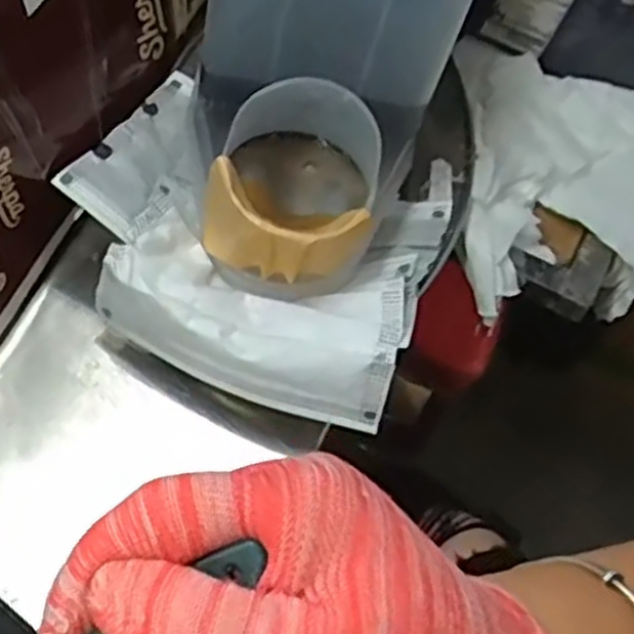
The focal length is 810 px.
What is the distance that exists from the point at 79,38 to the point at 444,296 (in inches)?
17.12

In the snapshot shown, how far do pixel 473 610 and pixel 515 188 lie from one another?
371 mm

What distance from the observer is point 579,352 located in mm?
1265

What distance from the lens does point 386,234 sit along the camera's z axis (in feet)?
1.65

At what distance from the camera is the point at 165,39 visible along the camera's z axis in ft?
1.73

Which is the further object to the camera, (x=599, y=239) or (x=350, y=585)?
(x=599, y=239)

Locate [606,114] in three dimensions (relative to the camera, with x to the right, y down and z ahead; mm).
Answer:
(199, -141, 579)

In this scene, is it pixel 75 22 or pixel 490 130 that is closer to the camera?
pixel 75 22

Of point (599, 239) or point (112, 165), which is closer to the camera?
point (112, 165)

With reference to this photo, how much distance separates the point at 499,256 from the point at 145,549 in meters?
0.36

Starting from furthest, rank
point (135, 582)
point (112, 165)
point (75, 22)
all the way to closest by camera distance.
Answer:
point (112, 165)
point (75, 22)
point (135, 582)

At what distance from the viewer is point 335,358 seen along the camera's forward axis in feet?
1.40

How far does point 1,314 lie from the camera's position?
18.04 inches

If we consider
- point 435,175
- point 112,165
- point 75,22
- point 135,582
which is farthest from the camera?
point 435,175

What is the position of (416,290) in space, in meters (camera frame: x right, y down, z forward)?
(0.054, -0.015, 0.457)

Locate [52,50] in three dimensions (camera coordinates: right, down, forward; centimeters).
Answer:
(-14.0, -14.2, 41.4)

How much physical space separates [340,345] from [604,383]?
0.96 metres

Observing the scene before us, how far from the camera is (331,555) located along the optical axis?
198mm

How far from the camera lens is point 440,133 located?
0.53m

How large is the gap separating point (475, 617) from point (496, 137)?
0.40 meters

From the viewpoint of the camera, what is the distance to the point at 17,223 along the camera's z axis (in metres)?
0.44

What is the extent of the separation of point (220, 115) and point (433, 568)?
1.122 ft

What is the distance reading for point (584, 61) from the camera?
1.873 ft
